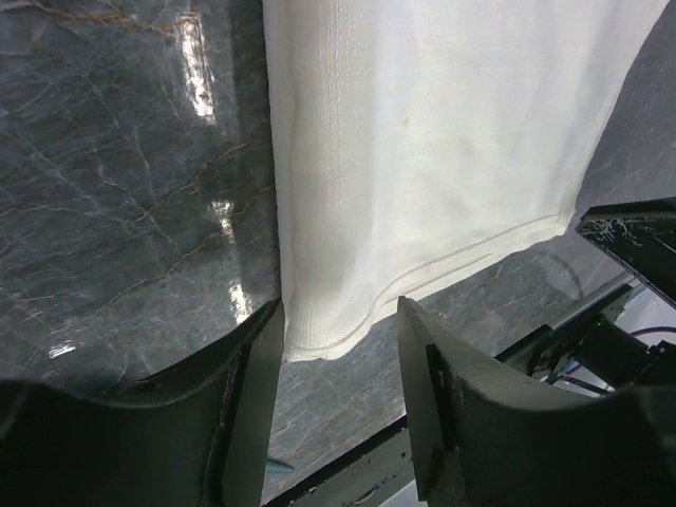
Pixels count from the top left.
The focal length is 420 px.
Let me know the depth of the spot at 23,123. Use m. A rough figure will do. 0.10m
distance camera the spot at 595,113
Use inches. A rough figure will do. 10in
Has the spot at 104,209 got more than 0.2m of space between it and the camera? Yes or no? No
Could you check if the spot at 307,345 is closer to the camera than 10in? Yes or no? Yes
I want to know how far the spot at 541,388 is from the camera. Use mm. 71mm
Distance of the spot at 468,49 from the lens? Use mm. 175mm
